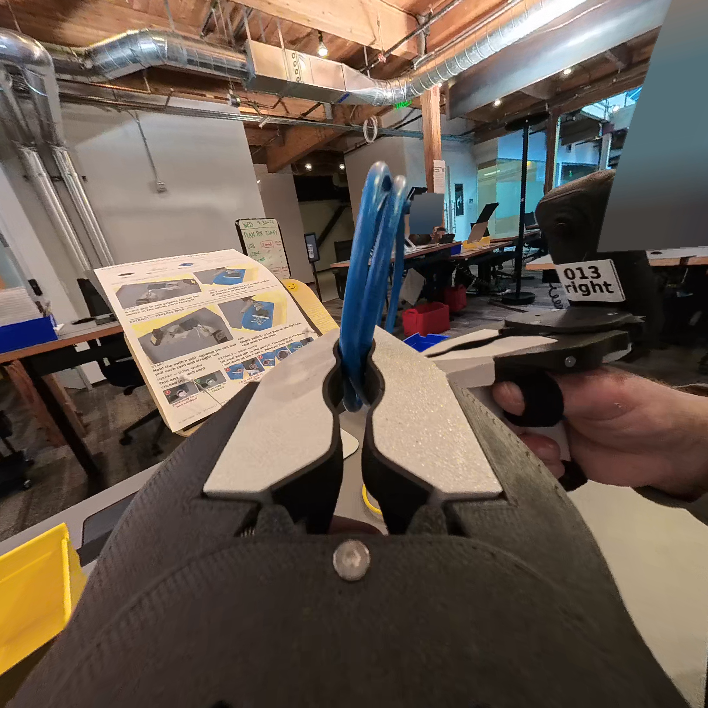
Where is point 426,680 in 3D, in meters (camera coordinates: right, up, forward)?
(0.009, -0.042, 0.038)

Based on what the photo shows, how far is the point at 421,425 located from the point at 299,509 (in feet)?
0.119

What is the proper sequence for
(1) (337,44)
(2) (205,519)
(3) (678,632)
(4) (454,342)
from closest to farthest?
(2) (205,519)
(4) (454,342)
(3) (678,632)
(1) (337,44)

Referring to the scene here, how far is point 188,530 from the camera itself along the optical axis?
0.056 meters

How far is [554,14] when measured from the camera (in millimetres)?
2675

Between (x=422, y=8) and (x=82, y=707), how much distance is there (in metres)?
5.435

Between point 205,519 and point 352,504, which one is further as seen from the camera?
point 352,504

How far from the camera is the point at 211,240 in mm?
4301

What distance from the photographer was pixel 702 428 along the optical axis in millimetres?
166

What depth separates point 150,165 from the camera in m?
3.722

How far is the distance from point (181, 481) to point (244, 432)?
17mm

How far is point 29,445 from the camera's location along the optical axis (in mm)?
2266

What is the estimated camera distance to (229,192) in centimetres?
437.8

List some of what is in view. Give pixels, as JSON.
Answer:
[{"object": "blue ethernet cord", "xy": [368, 268]}]

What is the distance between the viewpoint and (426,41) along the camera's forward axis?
3784mm

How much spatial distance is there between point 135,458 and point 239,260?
1867mm

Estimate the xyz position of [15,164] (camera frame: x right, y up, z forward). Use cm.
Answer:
(-340.6, 190.4, 298.7)

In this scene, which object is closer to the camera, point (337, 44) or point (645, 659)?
point (645, 659)
